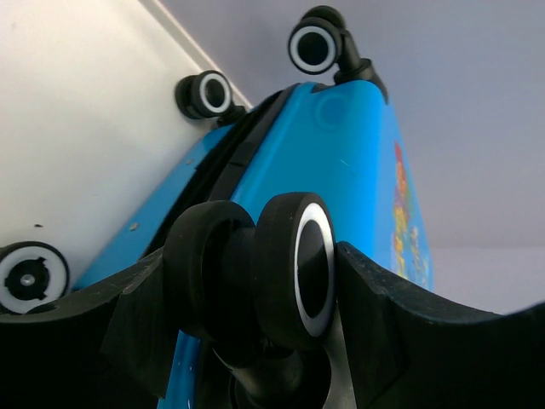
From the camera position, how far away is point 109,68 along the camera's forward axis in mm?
342

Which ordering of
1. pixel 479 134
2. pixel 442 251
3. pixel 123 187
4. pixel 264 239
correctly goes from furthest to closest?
pixel 442 251, pixel 479 134, pixel 123 187, pixel 264 239

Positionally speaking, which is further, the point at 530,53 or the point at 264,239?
the point at 530,53

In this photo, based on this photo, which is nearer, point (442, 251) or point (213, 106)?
point (213, 106)

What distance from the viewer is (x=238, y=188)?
24.1cm

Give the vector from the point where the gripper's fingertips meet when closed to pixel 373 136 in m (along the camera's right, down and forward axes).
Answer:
(0.099, -0.085, 0.139)

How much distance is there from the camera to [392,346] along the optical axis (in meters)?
0.072

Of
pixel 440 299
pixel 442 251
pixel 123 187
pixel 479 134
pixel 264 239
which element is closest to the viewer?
pixel 440 299

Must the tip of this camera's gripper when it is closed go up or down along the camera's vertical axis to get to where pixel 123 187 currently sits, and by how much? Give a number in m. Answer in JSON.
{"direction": "up", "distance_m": 0.043}

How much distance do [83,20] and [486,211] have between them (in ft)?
2.445

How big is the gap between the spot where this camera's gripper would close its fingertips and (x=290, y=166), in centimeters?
12.2

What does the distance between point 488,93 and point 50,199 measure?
517 millimetres

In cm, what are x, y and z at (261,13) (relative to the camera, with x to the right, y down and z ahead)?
(-0.8, -23.8, 38.3)

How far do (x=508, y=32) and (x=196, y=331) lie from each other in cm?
44.2

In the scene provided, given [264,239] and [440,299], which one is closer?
[440,299]

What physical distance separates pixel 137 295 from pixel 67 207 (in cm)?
25.0

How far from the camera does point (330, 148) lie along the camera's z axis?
269mm

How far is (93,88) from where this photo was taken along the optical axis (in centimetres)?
32.5

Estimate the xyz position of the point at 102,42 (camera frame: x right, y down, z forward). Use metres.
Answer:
(-0.172, -0.179, 0.337)

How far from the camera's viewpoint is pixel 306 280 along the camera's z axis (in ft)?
0.365

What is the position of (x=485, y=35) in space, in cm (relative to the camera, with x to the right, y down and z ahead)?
(24.4, -19.9, 35.4)

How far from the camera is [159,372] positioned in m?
0.107

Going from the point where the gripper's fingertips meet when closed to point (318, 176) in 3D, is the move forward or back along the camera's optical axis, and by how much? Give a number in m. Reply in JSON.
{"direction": "forward", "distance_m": 0.093}

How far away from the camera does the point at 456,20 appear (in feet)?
1.137

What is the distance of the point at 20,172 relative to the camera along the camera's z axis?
26.6 cm

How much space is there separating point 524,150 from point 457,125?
0.121 m

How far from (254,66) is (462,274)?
29.66 inches
